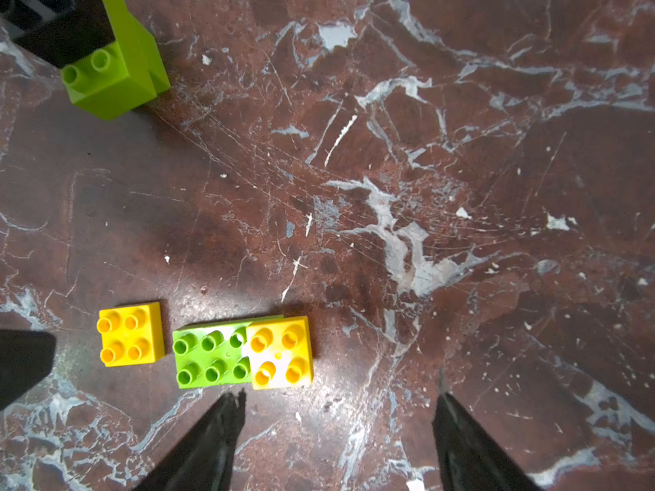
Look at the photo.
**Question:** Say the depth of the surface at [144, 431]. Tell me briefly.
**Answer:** Depth: 6.9 in.

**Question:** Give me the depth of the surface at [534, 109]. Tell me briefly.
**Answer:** Somewhere near 5.8 in.

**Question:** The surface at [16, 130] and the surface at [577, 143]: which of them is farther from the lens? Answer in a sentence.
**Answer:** The surface at [16, 130] is farther.

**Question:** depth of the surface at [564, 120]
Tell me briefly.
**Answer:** 5.7 in.

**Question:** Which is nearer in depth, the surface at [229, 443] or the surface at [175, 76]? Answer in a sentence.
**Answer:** That's the surface at [229, 443].

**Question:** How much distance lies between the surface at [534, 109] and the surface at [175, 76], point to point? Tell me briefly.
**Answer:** Estimated: 8.2 in.

